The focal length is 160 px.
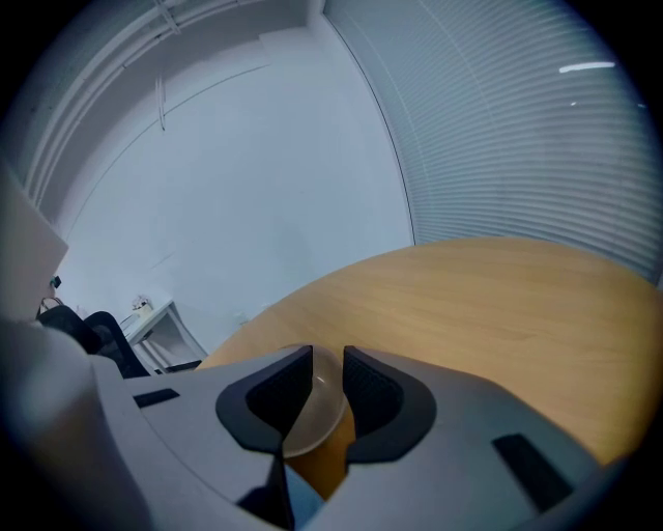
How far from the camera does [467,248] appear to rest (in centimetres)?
28.2

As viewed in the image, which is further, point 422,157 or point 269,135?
point 269,135

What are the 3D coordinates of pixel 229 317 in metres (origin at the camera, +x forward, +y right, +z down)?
(1.072, -0.791, 0.393)

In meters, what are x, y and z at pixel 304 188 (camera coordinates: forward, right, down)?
(0.825, -0.148, -0.455)

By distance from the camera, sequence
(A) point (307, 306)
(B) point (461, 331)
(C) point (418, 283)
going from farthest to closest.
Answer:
(A) point (307, 306) > (C) point (418, 283) > (B) point (461, 331)

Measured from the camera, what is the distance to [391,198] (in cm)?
83.7

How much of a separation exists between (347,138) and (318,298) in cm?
90.3

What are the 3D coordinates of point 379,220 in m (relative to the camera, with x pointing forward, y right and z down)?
(0.920, 0.309, -0.296)

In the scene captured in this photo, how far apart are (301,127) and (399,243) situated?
0.910 metres

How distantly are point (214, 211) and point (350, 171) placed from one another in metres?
0.842

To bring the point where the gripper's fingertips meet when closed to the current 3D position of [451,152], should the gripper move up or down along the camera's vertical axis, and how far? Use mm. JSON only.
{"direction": "up", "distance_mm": 480}

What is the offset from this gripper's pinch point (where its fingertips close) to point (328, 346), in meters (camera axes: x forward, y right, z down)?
(0.093, 0.006, 0.055)

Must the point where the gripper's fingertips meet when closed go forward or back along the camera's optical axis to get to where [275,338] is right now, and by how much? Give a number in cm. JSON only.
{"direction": "forward", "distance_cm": 14.8}

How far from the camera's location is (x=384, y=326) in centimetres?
19.9

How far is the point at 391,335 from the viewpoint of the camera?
0.595 ft

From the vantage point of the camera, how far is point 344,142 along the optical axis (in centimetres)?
74.1

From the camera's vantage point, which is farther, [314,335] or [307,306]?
[307,306]

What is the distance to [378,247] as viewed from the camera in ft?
3.242

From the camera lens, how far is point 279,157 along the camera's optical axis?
743 mm

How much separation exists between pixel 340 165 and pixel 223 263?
3.134 ft

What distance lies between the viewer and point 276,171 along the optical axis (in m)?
0.770

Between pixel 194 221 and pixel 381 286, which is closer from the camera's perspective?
pixel 381 286

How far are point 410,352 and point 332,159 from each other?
95.1 cm

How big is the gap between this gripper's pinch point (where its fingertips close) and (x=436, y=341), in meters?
0.137

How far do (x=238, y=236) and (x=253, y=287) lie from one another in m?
0.360

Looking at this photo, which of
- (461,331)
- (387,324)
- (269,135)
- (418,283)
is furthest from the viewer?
(269,135)

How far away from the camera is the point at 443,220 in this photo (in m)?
0.602
